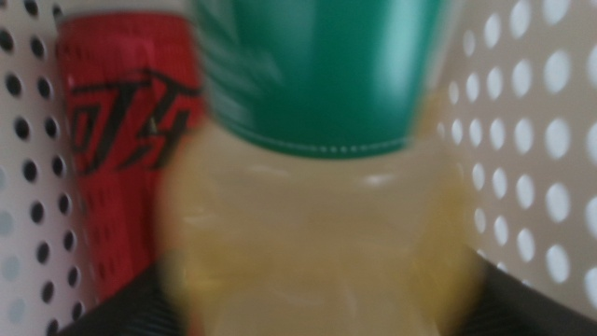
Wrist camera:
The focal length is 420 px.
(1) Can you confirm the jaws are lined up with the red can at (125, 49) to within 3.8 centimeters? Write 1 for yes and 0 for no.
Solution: 0
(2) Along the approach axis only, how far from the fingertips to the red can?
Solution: 8.2 centimeters
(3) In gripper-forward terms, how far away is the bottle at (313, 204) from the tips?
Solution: 11.2 centimeters
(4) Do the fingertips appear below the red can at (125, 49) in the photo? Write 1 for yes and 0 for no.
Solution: 1
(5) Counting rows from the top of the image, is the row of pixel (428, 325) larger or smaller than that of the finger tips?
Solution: larger
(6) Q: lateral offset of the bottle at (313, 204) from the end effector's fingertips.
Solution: 0.5 centimeters right
